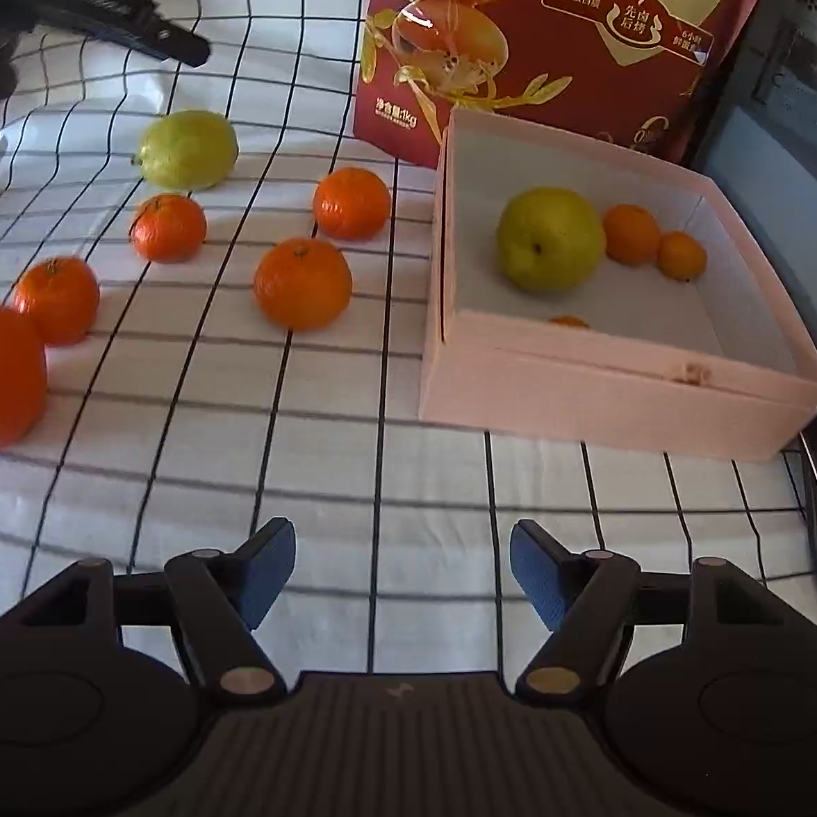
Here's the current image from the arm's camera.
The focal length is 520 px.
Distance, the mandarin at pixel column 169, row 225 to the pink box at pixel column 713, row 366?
Around 0.276 metres.

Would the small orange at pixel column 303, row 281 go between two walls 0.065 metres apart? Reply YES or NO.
YES.

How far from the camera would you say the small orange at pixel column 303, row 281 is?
Around 0.229 metres.

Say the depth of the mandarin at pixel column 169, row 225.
Around 0.253 metres.

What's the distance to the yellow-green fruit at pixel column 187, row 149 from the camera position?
Around 0.268 metres.

